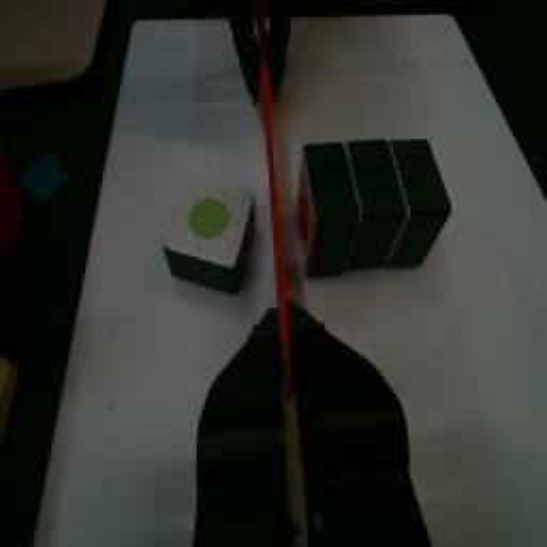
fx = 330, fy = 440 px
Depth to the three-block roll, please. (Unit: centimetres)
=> 14.9cm
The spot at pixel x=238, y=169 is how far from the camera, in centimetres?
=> 20.6cm
